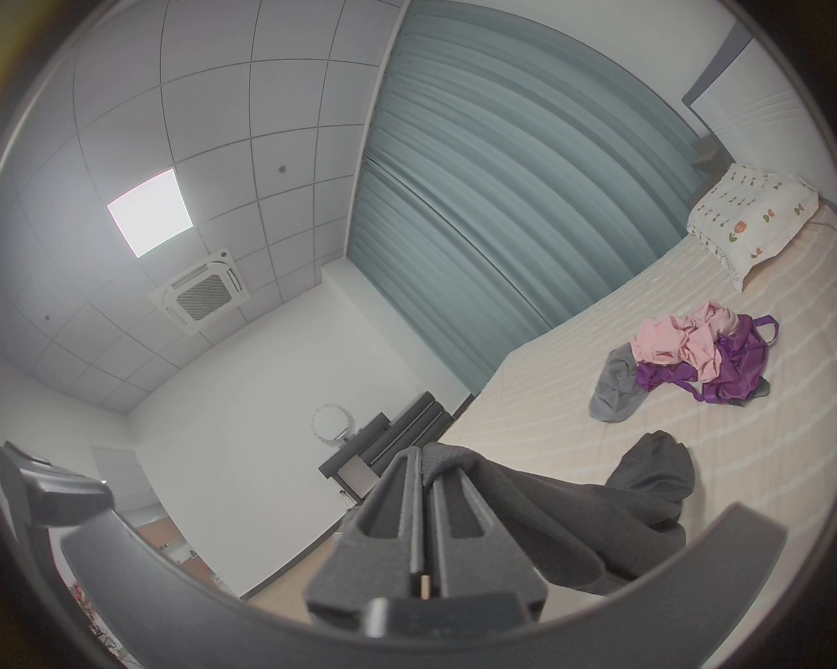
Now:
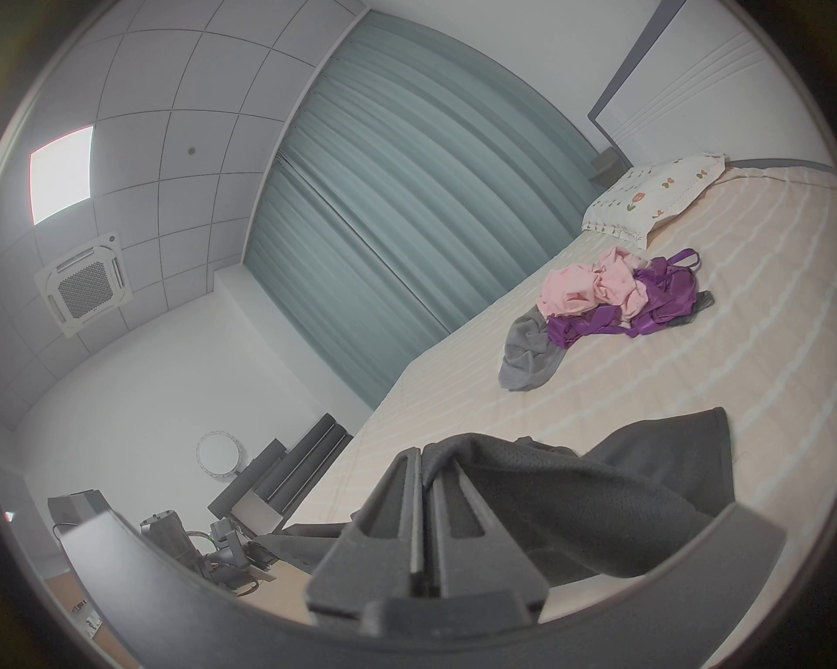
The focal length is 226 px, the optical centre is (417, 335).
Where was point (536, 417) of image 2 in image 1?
[609, 450]
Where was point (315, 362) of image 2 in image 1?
[417, 344]
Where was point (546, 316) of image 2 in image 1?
[636, 360]
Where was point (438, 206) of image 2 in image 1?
[535, 198]
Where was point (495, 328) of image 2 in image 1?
[594, 340]
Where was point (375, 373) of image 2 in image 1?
[474, 357]
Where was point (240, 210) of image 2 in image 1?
[338, 211]
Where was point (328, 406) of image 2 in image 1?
[429, 385]
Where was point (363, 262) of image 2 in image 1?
[463, 255]
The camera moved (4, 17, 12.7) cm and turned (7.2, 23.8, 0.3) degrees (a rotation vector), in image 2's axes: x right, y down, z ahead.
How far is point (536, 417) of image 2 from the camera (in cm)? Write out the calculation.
Match in image 1: (609, 450)
Lens distortion: too large to triangulate
Depth ≈ 37.3 cm
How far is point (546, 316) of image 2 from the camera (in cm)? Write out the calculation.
Match in image 1: (636, 360)
Lens distortion: too large to triangulate
Depth ≈ 47.5 cm
